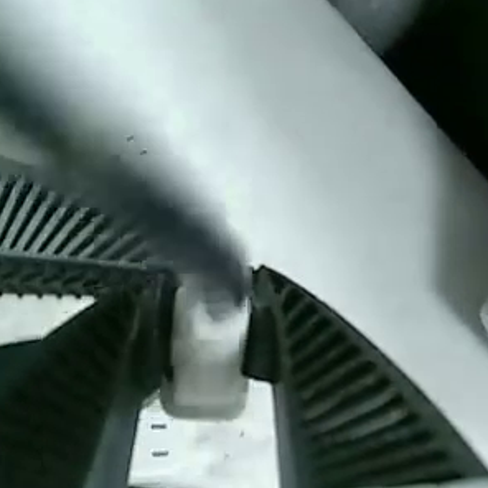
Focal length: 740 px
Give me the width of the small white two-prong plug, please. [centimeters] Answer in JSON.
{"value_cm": 1.2}
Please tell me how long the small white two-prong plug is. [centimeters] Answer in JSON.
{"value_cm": 2.1}
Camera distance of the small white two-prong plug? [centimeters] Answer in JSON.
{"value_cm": 12.2}
